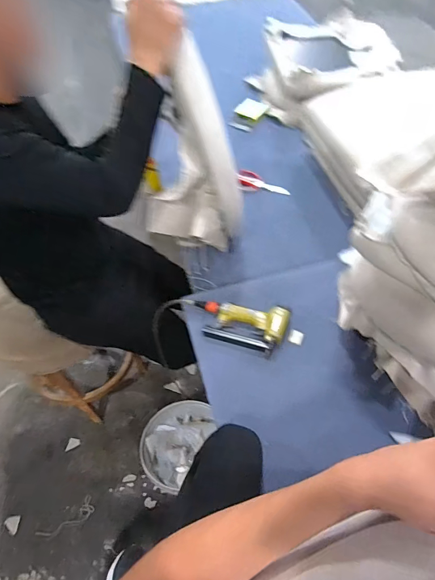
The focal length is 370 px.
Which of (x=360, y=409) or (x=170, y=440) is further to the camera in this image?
(x=170, y=440)

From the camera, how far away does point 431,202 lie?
0.608m

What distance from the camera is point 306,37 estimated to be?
1.691m

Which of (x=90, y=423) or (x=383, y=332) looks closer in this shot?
(x=383, y=332)

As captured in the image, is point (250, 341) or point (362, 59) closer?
point (250, 341)

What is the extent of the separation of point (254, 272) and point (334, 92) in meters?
0.684

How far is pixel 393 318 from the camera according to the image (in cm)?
73.4

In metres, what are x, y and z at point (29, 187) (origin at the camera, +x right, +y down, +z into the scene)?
(-0.443, -0.227, 0.996)

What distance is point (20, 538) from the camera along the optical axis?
51.53 inches

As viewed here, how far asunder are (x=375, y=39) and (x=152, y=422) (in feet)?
5.620

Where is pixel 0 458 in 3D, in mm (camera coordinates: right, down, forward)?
(-894, 713, 1517)

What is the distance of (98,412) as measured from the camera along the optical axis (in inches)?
62.20

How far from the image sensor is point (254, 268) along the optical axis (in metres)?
1.066

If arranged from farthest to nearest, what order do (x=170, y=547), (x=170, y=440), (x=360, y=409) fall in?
(x=170, y=440) → (x=360, y=409) → (x=170, y=547)

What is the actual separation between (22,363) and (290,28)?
1699 millimetres

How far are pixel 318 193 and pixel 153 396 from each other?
1055 mm

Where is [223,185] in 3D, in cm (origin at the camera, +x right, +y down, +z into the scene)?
(2.0, -22.0, 88.6)

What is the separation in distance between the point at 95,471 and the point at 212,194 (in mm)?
1224

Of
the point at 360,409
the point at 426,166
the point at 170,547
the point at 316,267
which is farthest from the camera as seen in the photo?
the point at 316,267

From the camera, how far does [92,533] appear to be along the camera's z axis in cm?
130.8

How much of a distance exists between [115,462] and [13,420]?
50.7cm

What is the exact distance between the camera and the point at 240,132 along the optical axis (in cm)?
160.0

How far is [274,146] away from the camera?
1.510 metres
